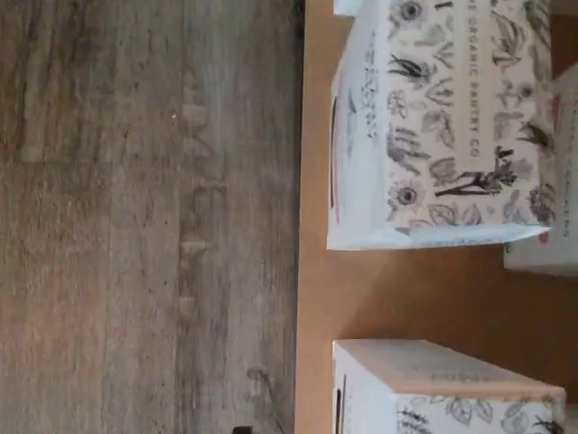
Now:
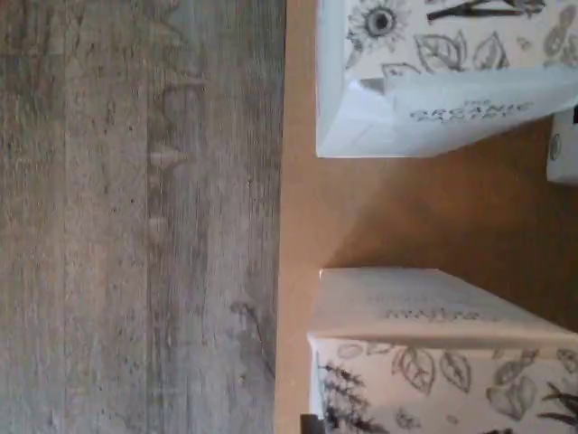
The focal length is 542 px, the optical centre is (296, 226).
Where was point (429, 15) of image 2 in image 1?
[436, 193]
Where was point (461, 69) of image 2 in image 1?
[455, 224]
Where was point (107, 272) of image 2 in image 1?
[141, 345]
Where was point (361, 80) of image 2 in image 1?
[396, 228]
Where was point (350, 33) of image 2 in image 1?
[389, 201]
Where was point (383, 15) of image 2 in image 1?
[409, 193]
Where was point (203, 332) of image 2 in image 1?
[224, 396]
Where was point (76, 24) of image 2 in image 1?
[122, 138]
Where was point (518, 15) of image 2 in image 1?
[487, 194]
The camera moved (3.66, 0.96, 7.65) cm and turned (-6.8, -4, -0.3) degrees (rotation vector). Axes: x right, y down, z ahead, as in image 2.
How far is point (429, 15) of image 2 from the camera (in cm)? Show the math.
Same point in image 1: (436, 193)
Lens distortion: small
Without the rotation = (436, 193) rotated by (6.8, 4, 0.3) degrees = (480, 127)
Parallax in y = 127 − 15 = 112 px
Pixels from centre = 127 − 226 = -99 px
Depth = (focal length × move down − pixels from centre × move ahead) / parallax = (542 × 0.96 − (-99) × 7.65) / 112 = (520.32 − (-757.35)) / 112 = 1277.67 / 112 = 11.4 cm
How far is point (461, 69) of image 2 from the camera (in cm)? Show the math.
Same point in image 1: (455, 224)
Lens distortion: small
Without the rotation = (455, 224) rotated by (6.8, 4, 0.3) degrees = (499, 159)
Parallax in y = 159 − 69 = 90 px
Pixels from centre = 159 − 226 = -67 px
Depth = (focal length × move down − pixels from centre × move ahead) / parallax = (542 × 0.96 − (-67) × 7.65) / 90 = (520.32 − (-512.55)) / 90 = 1032.87 / 90 = 11.5 cm
